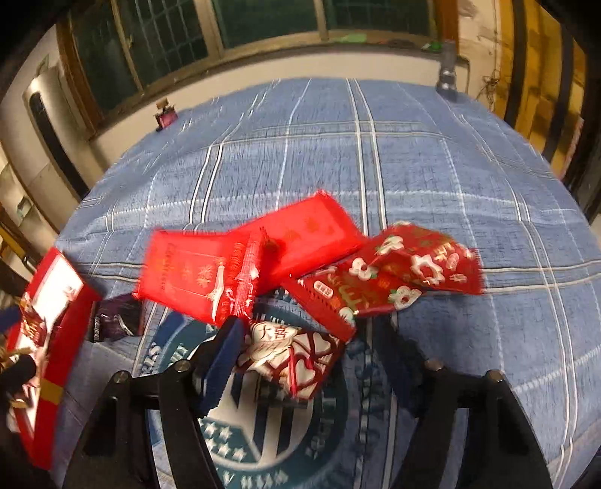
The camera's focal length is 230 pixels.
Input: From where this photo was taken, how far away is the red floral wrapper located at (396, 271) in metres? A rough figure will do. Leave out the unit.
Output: 0.12
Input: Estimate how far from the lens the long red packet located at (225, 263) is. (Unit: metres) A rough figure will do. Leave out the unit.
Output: 0.13
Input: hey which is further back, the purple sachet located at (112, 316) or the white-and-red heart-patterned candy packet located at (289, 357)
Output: purple sachet
